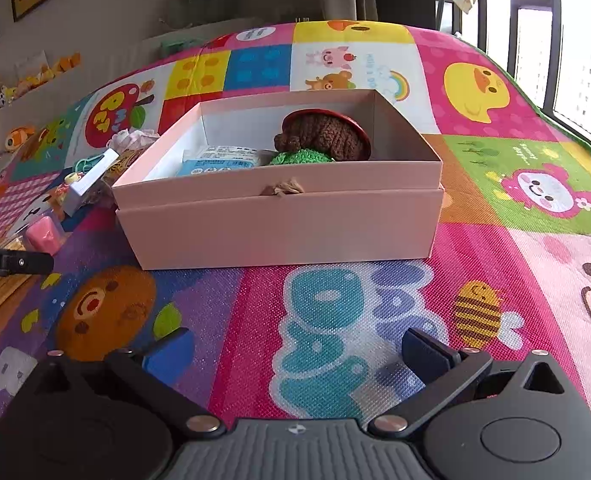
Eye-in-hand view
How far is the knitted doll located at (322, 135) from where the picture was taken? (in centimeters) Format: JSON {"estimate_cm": 22.1}
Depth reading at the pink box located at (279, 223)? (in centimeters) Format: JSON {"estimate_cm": 18.1}
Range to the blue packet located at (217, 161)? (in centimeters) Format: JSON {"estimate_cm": 23.1}
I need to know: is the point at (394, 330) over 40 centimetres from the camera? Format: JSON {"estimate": false}
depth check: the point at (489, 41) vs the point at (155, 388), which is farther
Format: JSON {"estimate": "point at (489, 41)"}
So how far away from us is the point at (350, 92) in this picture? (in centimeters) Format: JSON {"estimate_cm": 30.9}
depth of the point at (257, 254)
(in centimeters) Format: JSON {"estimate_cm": 19.6}
